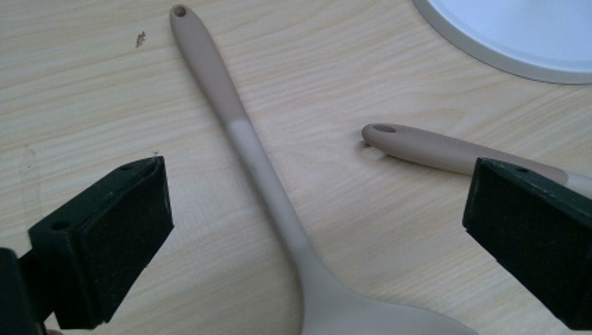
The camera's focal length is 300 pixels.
**How far do you reckon the point at (584,176) is from the point at (467,69) in inches? Number only.**
4.0

**Need to know the nearer one: the point at (138,200) or the point at (226,62).**
point at (138,200)

**From where this photo was taken, how far away is the point at (541,31) in inches? Number only.**
9.0

**How far is it from the point at (226,62) over to the point at (138,200) in inches? Number only.**
6.5

